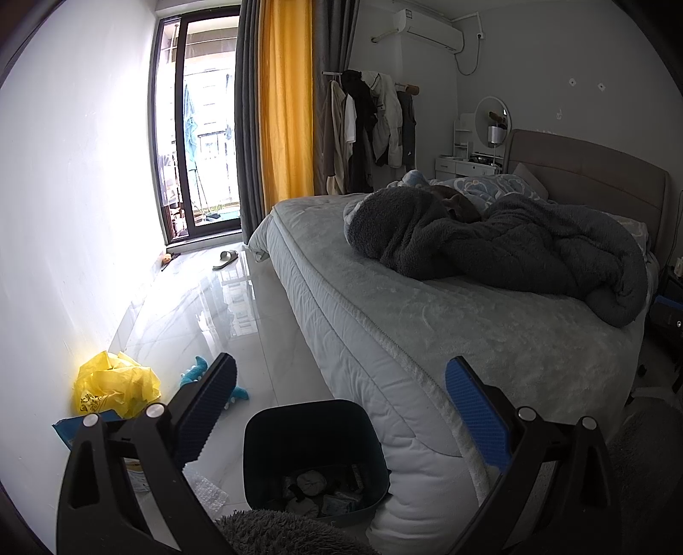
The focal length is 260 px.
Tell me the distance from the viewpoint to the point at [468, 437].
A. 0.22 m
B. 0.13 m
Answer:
A. 0.22 m
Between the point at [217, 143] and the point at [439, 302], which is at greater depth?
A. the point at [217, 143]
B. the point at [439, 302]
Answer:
A. the point at [217, 143]
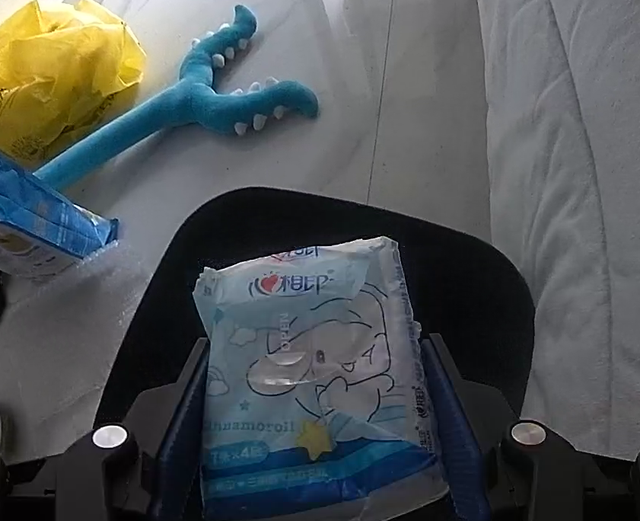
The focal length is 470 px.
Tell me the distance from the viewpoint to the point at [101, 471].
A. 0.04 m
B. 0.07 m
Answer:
B. 0.07 m
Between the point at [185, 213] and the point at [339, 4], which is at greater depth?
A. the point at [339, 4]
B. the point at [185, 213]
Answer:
A. the point at [339, 4]
